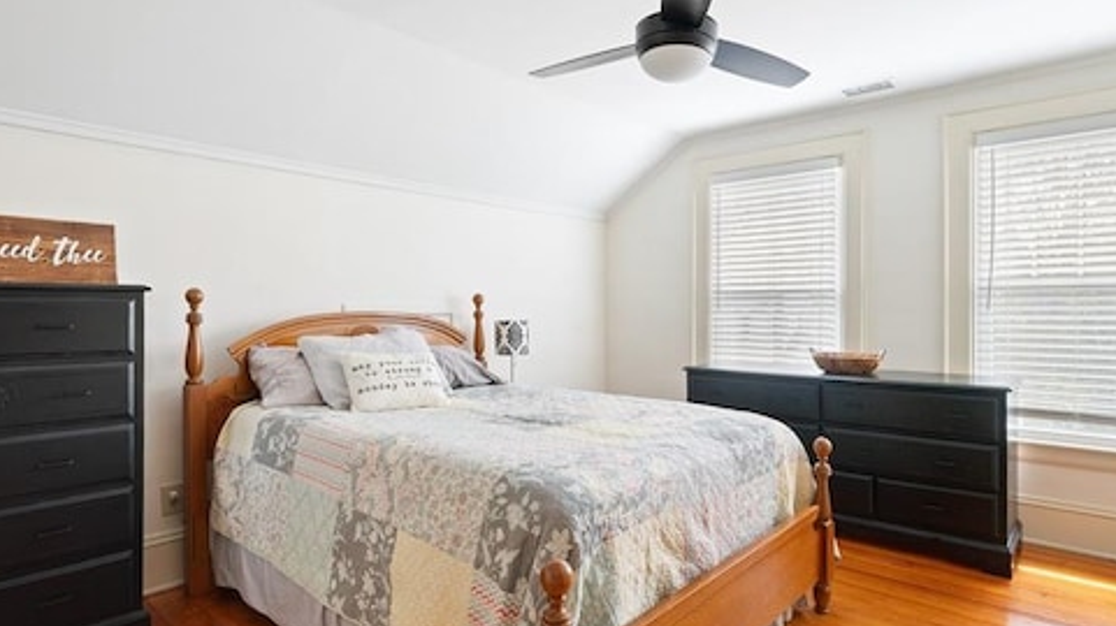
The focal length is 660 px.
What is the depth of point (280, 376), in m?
2.875
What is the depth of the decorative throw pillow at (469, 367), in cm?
352.5
